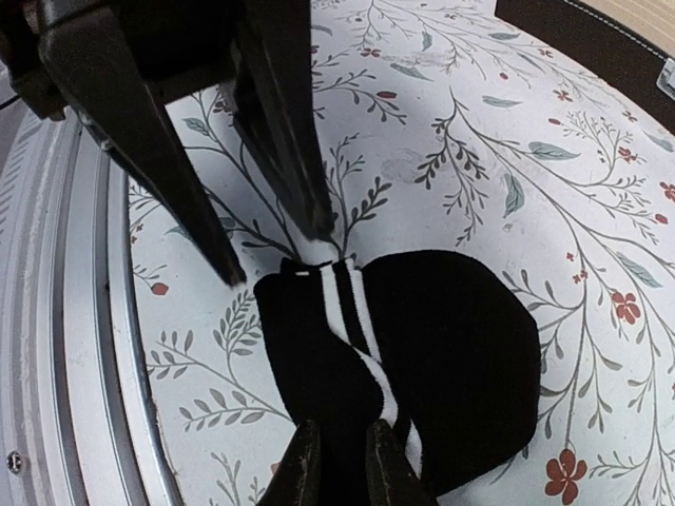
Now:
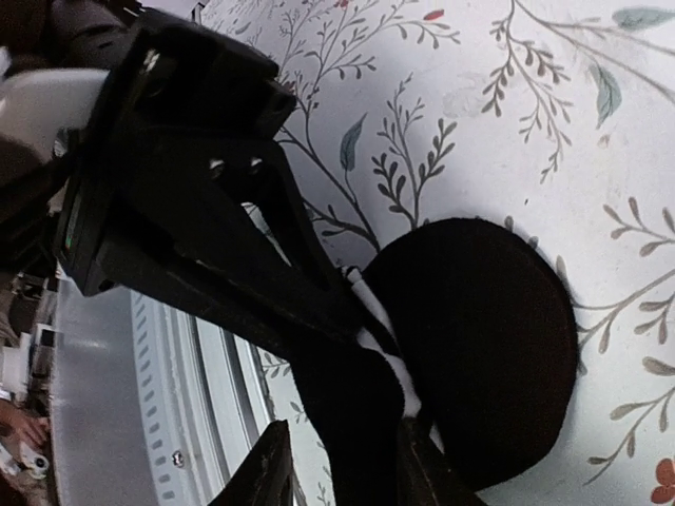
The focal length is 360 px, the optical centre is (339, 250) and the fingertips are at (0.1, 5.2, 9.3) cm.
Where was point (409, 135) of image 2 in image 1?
[347, 181]
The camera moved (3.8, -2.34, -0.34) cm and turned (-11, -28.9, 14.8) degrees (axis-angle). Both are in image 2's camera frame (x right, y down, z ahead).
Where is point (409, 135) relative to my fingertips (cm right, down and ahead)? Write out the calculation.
Match in image 1: (347, 181)
Lens distortion: small
Corrected for the turn = (347, 181) rotated by (11, 28.9, -14.8) degrees = (520, 62)
Disparity in x = 520 - 409 = 111 px
Pixels from centre = 520 - 339 = 181 px
Depth = (focal length · move right - pixels from centre · move ahead) / disparity = (360 · 3.8 - 181 · (-0.34)) / 111 = (1368 - (-61.54)) / 111 = 1429.54 / 111 = 12.9 cm
Right of the camera ≈ 2.7 cm
Down from the camera ≈ -4.3 cm
From the fingertips = (right, down, depth) - fingertips = (2.7, -4.3, 12.9) - (0.1, 5.2, 9.3) = (2.6, -9.5, 3.6) cm
Between the fingers? no
